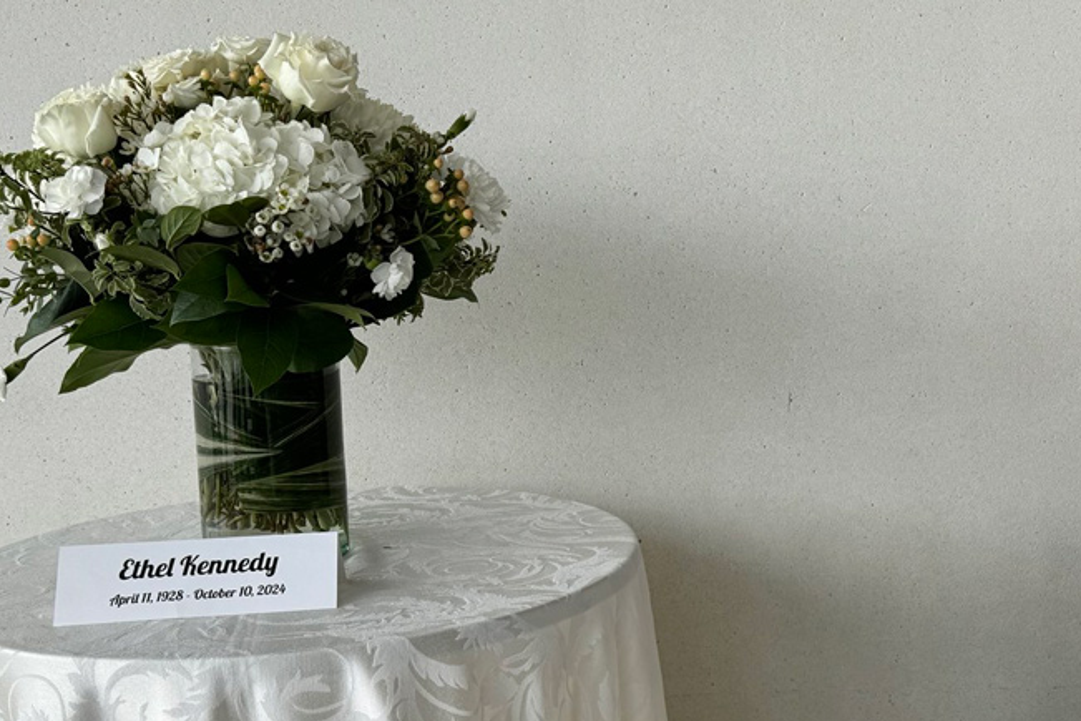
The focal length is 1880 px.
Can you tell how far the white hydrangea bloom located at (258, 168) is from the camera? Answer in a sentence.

The depth is 153 cm.

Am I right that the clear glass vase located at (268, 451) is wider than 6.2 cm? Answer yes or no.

Yes

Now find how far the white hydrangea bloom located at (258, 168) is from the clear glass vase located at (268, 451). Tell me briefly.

Approximately 27 cm.

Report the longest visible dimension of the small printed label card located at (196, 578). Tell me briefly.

Somewhere around 24 cm.

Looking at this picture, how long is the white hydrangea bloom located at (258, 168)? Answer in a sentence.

It's about 19 cm long.

